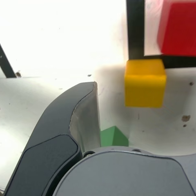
In this picture, how far from the camera is the yellow cube at (145, 81) (cm)? Round it.
16
Do you think the red cube at (188, 28) or the green cube at (113, 137) is closer to the camera?
red cube
How far is it from the green cube at (113, 137) over to point (121, 96) (cm)? Round it.
6
Compare the depth of point (70, 149) and point (186, 11); which is closer to the camera?
point (70, 149)
From the camera, how far is point (44, 80) (cm)? Round it.
23
What is the direct line distance between the yellow cube at (145, 81) and the red cube at (188, 28) (cm)? Round it.
5
I need the actual distance from point (186, 11) to point (70, 149), not the on-screen one. Report lengths in cm. Round it.
13
Please report the distance between the lens and point (38, 73). Report lengths in cm. Round it.
23
